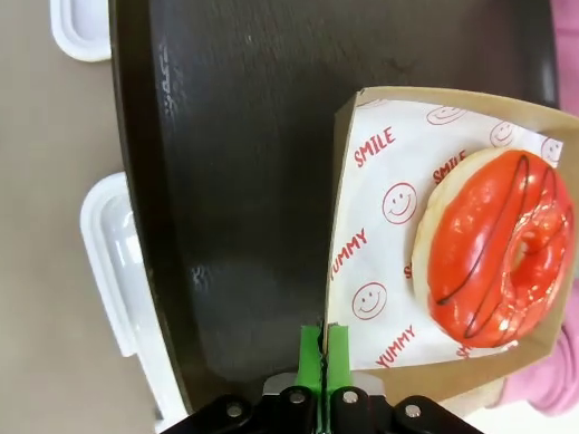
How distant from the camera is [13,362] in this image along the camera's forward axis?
1.186 ft

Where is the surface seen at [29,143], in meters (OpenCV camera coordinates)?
(-0.251, -0.074, 0.329)

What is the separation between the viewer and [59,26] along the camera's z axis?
290mm

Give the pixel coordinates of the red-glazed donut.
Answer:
[502, 249]

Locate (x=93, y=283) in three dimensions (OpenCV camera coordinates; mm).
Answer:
(-203, 66, 379)

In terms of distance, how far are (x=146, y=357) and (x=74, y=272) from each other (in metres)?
0.117

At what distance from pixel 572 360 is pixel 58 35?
1.680ft

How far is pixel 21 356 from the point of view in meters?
0.364

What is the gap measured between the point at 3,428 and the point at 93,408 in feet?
0.463

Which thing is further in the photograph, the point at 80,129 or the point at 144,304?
the point at 144,304

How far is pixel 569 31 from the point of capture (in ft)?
1.095

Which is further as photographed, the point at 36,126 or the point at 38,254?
the point at 38,254

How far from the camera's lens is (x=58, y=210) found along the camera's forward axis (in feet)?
1.155

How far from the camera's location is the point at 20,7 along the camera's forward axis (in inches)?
11.48

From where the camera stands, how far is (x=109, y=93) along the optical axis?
13.58 inches

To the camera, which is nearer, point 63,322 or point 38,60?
point 38,60

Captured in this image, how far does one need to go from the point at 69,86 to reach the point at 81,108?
26 millimetres

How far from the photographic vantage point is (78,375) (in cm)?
39.1
